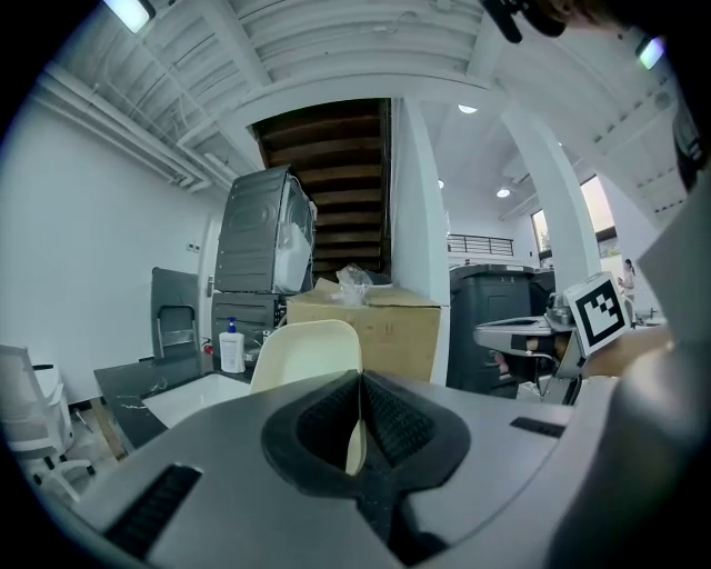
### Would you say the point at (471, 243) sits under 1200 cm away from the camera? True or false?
true

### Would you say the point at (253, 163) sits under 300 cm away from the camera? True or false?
true

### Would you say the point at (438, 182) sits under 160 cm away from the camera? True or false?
true

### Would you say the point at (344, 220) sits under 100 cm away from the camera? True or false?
false

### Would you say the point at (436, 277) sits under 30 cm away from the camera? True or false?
false

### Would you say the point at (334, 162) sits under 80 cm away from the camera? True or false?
false

